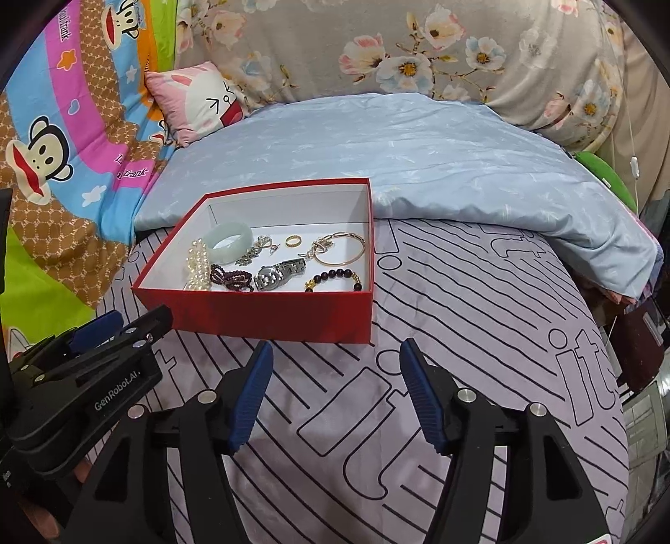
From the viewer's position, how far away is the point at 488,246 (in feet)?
0.938

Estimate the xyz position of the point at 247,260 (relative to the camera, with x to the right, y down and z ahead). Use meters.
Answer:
(-0.108, -0.025, 0.302)

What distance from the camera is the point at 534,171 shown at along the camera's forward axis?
1.328ft

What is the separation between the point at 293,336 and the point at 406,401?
10.7 centimetres

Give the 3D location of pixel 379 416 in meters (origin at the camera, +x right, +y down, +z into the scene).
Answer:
(0.031, 0.099, 0.171)

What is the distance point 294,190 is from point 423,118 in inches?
23.64

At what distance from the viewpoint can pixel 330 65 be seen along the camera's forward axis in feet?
2.433

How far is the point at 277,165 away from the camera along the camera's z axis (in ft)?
1.386

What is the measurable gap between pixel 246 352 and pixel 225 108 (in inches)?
37.77

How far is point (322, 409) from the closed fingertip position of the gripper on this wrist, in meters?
0.078

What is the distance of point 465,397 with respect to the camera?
0.068 meters

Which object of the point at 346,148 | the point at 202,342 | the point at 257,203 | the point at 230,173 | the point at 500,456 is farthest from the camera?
the point at 346,148

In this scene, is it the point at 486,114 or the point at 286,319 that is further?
the point at 486,114

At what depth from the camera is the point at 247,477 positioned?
14.1 centimetres

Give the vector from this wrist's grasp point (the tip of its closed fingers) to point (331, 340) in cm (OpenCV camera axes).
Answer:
(-0.6, 1.3, 8.5)

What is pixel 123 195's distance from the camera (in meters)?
0.386

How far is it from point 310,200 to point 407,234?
13.0 centimetres

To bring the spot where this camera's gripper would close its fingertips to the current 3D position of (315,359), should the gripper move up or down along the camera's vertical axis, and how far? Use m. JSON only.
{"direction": "down", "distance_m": 0.028}

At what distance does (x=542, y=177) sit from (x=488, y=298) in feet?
1.294

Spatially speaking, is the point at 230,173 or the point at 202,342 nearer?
the point at 202,342

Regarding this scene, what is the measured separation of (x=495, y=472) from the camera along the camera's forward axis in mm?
123

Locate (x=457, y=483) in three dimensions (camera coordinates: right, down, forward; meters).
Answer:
(0.026, 0.044, 0.039)

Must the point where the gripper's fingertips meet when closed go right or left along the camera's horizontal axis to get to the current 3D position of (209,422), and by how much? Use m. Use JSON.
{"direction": "left", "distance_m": 0.039}

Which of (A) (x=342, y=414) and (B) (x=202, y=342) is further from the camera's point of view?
(B) (x=202, y=342)

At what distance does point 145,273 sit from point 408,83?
1.063 meters

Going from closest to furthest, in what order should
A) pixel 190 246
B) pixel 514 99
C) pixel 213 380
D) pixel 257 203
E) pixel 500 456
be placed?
1. pixel 500 456
2. pixel 213 380
3. pixel 190 246
4. pixel 257 203
5. pixel 514 99

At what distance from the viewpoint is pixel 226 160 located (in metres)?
0.485
